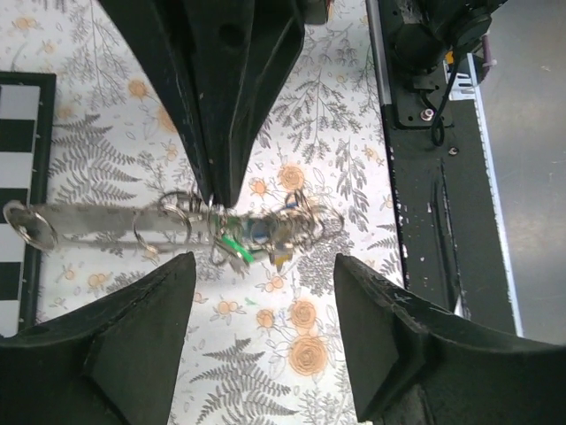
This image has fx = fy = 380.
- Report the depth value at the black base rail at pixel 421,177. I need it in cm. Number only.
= 45.0
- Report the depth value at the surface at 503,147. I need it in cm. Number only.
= 47.6
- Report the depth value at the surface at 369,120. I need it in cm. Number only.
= 45.5
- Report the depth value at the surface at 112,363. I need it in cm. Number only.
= 7.4
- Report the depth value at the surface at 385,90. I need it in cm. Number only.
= 46.6
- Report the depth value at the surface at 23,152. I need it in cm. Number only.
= 36.2
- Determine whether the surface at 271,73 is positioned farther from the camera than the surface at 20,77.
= no
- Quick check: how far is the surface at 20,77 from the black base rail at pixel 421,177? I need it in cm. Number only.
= 44.6
